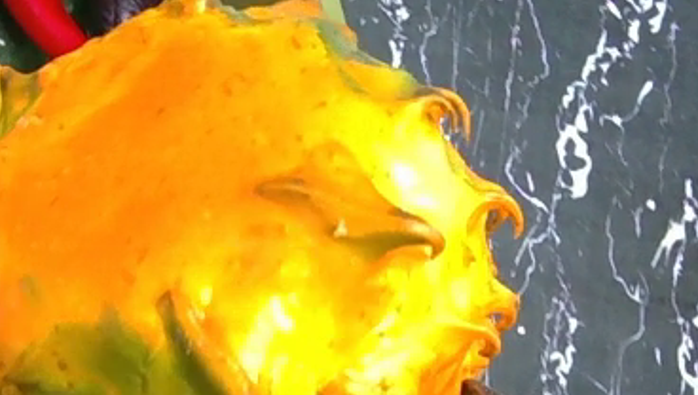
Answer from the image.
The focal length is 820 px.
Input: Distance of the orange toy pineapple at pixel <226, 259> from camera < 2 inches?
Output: nope
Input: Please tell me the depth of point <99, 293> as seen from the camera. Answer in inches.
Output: It's 4.2 inches away.
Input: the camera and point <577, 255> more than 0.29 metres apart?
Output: yep
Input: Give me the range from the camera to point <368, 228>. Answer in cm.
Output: 11.2 centimetres or so.
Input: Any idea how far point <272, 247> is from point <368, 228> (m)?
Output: I'd say 0.013 metres.
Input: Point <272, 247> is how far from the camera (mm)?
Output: Roughly 110 millimetres.
